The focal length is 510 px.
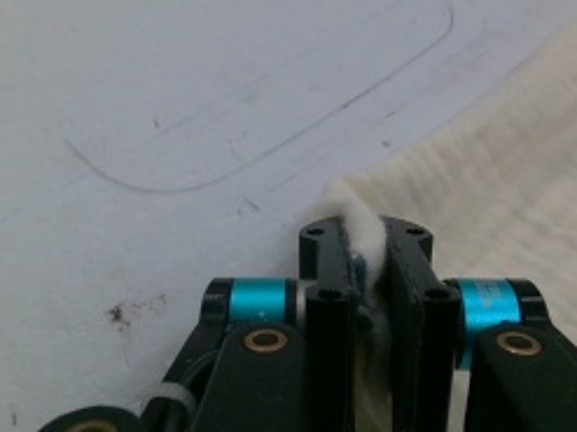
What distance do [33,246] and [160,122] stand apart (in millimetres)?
49

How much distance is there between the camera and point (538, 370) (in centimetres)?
6.3

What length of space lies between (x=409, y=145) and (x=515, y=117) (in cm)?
3.9

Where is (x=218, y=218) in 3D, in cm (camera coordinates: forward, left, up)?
(13.0, 1.8, -0.1)

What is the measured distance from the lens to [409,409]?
0.257 feet

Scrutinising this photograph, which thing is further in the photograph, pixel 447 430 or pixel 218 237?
pixel 218 237

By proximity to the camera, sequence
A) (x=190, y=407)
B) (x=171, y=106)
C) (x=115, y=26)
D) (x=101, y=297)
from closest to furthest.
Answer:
(x=190, y=407) < (x=101, y=297) < (x=171, y=106) < (x=115, y=26)

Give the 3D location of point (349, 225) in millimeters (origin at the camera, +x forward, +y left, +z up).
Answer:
(105, -13, -2)

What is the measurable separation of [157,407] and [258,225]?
0.071m

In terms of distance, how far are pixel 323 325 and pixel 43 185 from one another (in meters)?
0.092

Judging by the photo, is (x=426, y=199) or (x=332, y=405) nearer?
(x=332, y=405)

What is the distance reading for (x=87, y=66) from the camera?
0.528 ft

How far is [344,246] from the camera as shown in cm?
9.5

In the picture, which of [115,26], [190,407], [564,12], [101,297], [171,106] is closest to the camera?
[190,407]

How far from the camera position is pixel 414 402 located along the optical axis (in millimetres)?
77

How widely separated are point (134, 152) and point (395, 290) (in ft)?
0.286

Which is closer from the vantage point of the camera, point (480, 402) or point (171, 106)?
point (480, 402)

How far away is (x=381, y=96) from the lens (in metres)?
0.160

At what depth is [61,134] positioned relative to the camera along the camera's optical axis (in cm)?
14.4

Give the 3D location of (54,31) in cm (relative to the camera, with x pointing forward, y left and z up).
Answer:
(17.0, 7.6, 6.0)

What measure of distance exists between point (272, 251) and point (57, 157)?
6.4 cm

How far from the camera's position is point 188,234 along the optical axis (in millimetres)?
127

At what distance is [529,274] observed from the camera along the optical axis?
4.88 inches
